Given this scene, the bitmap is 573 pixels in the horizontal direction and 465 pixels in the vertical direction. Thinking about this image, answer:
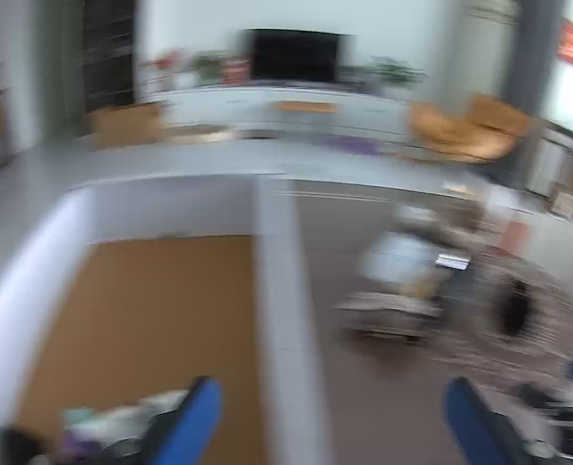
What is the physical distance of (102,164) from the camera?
7.714 feet

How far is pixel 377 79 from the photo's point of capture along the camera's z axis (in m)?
2.762

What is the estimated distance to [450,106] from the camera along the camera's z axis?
2793 millimetres

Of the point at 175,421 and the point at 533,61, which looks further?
the point at 533,61

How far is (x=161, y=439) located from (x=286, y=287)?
20.4cm

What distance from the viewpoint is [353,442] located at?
229 millimetres

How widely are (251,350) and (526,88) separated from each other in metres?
3.026

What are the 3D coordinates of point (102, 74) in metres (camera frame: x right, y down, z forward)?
(-1.890, -1.681, 2.709)

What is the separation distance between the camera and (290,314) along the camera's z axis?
0.815 ft

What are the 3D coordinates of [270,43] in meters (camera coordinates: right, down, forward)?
(-0.198, -1.739, 2.656)

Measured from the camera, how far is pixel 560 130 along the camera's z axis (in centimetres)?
183.7

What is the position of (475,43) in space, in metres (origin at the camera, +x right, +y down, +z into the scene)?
(1.608, -1.841, 2.303)

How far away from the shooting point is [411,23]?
8.031ft

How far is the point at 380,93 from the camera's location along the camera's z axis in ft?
9.238

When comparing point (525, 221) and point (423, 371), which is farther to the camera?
point (525, 221)

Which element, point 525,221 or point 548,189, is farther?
point 548,189

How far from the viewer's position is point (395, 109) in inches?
107.93

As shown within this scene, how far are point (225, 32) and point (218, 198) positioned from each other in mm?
2855

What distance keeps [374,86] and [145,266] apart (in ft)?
9.610

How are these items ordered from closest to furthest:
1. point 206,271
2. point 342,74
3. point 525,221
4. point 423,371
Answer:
point 423,371, point 206,271, point 525,221, point 342,74

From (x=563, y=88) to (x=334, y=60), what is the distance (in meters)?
2.013

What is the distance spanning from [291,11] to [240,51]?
1.927ft

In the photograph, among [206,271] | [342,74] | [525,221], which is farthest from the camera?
[342,74]
